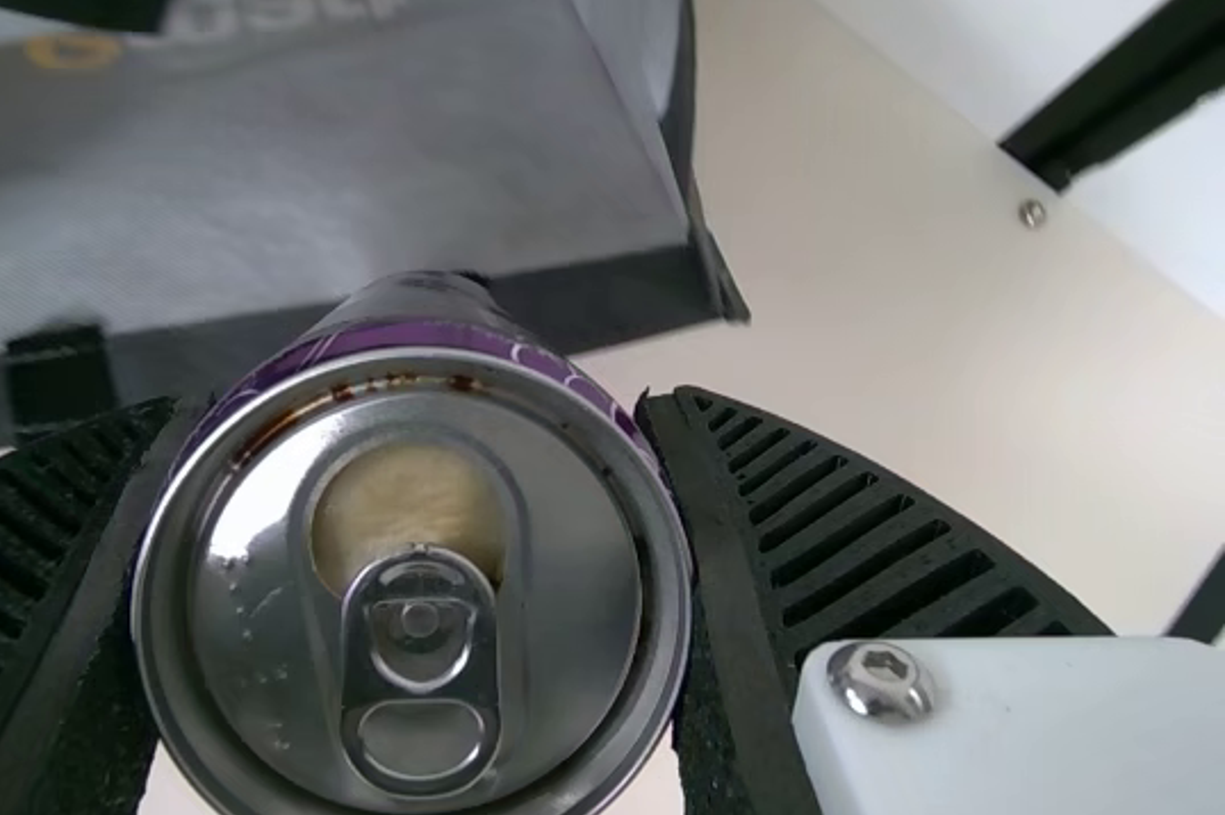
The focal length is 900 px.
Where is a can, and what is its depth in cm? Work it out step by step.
Position in the image: (413, 586)
Edge pixels: (212, 804), (613, 403)
Size in the image = sqrt((613 - 212)**2 + (804 - 403)**2) = 567 px
Real size ~ 5.6 cm
Depth = focal length * real size / size in the image = 900 * 5.6 / 567 = 8.9 cm
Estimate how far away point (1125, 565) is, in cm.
40.5
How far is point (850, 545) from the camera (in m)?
0.084
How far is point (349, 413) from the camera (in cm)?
8.7
